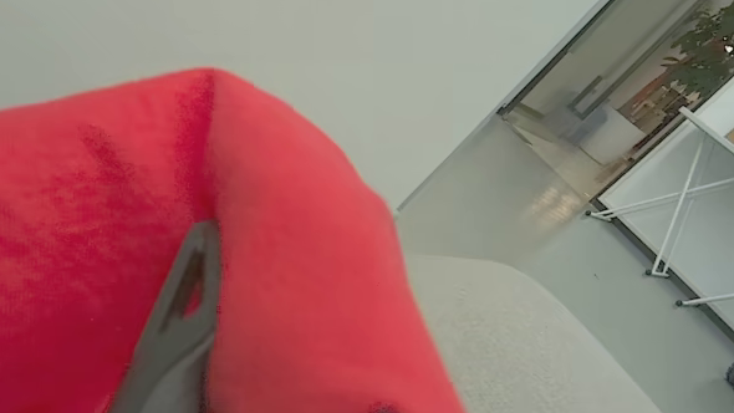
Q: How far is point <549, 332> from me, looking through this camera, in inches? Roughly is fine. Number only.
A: 31
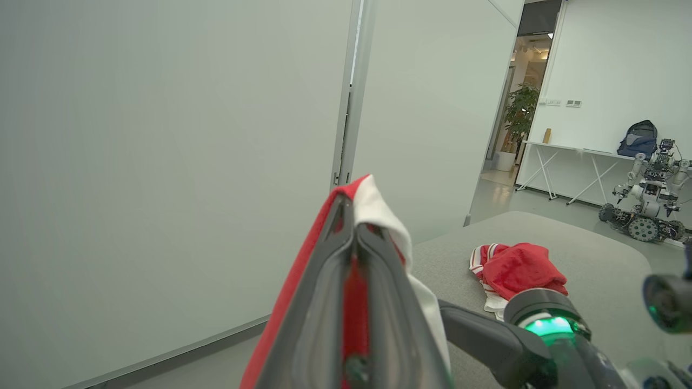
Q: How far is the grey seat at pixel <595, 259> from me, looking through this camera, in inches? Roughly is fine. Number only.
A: 30
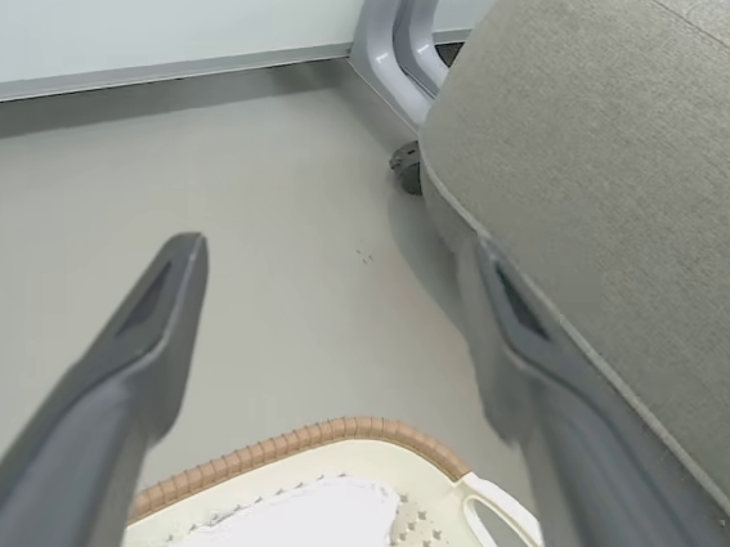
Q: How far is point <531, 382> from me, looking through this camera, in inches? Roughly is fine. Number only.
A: 3
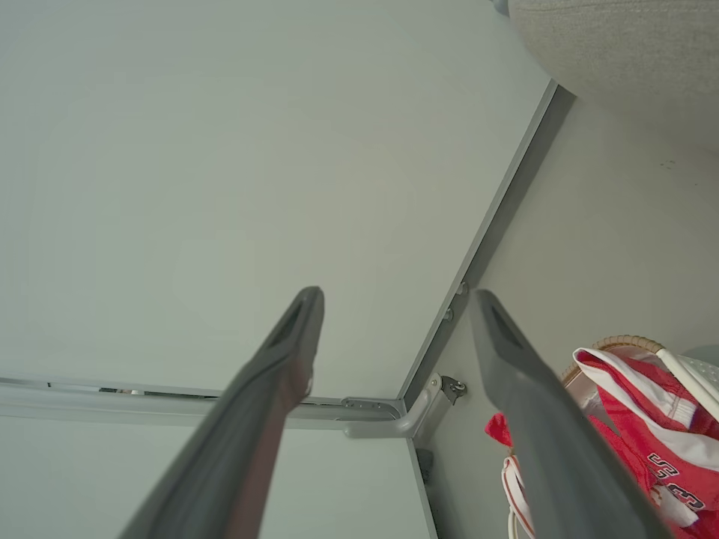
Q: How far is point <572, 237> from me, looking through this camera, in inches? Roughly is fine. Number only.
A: 24
